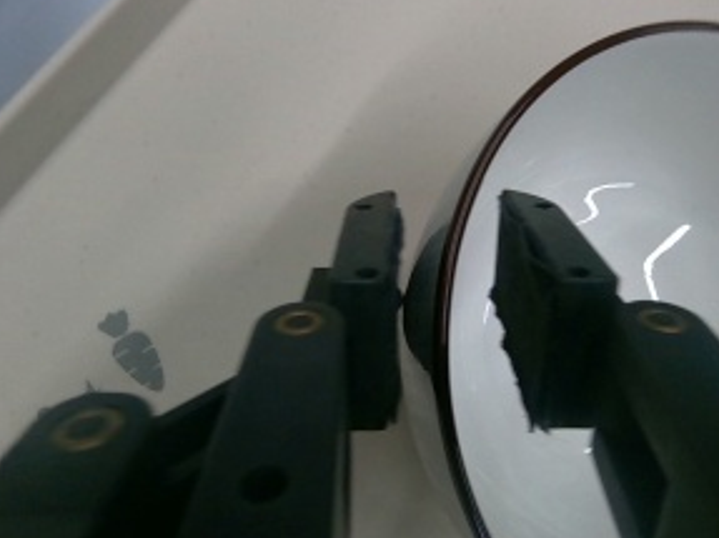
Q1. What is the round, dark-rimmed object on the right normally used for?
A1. It is normally used for holding food.

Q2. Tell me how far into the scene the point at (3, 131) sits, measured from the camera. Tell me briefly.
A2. The depth is 0.12 meters.

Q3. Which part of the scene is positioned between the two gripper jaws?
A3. The dark rim of the bowl is between the two gripper jaws.

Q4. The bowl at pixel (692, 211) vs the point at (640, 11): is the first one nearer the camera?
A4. Yes.

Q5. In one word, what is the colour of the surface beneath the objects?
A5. White

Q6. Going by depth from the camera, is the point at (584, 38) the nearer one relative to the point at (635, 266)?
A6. No.

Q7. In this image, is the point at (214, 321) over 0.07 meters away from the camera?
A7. Yes.

